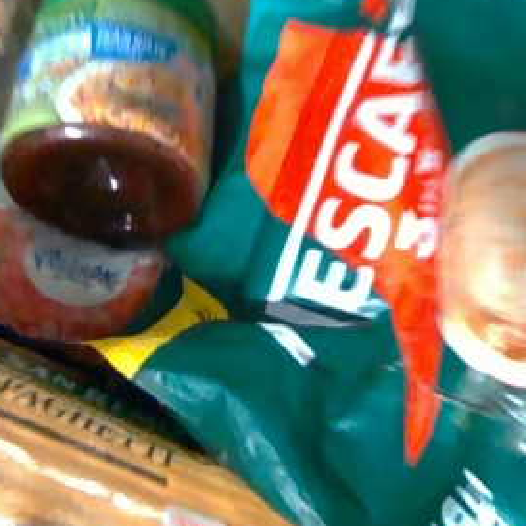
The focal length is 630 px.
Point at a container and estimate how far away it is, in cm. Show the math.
Position in the image: (104, 143)
Opposite edges: (22, 68), (211, 127)
Size in the image = √((211 − 22)² + (127 − 68)²) = 198 px
True size ≈ 6.3 cm
Depth = focal length × true size ÷ size in the image = 630 × 6.3 ÷ 198 = 20.0 cm
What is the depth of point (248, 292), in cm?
19.4
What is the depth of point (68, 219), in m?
0.214
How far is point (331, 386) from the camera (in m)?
0.173
